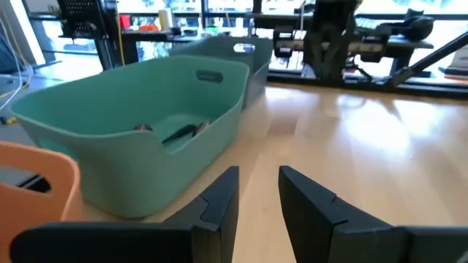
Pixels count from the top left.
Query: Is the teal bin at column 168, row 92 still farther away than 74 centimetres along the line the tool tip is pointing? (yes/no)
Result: No
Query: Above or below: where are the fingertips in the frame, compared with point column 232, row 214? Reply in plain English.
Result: In the frame, the fingertips are above point column 232, row 214.
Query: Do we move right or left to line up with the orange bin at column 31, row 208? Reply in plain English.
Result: With respect to the fingers, the orange bin at column 31, row 208 is located on the left.
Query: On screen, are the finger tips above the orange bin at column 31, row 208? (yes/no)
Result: Yes.
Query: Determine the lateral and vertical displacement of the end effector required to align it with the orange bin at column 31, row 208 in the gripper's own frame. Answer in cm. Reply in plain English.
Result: To center the orange bin at column 31, row 208 on the tool axis, the gripper moves 18.9 centimetres left and 7.6 centimetres down.
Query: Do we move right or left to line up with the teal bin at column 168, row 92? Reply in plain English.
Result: To grasp the teal bin at column 168, row 92, the jaws have to slide left.
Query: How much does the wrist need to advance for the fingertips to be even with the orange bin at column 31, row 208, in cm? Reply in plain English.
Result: Counting only the direction the gripper points, the orange bin at column 31, row 208 is ahead of the jaw tips by 7.2 centimetres.
